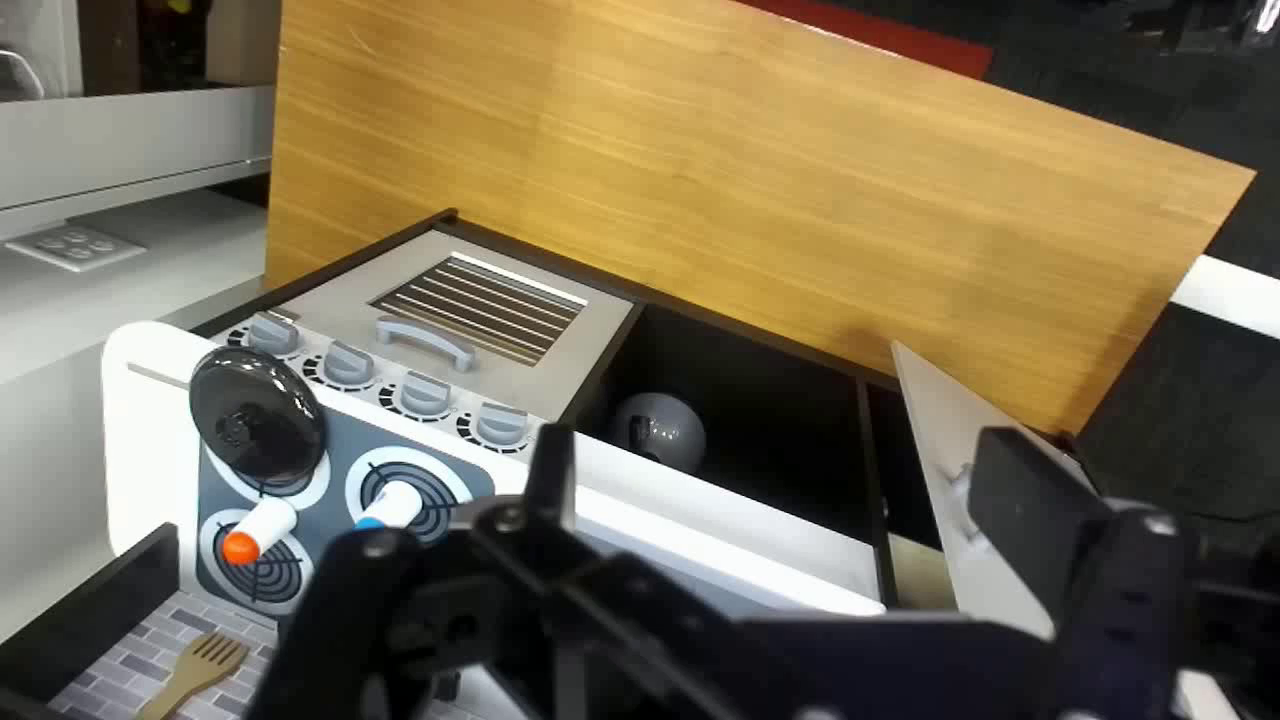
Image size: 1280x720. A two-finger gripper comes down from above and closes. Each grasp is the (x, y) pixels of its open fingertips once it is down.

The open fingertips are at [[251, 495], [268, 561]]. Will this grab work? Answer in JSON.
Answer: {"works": true}

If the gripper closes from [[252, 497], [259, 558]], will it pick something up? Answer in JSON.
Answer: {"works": true}

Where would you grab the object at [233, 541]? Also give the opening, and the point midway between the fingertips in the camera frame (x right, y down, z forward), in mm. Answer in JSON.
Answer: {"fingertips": [[240, 506], [284, 551]], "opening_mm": 52, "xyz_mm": [-316, 140, 617]}

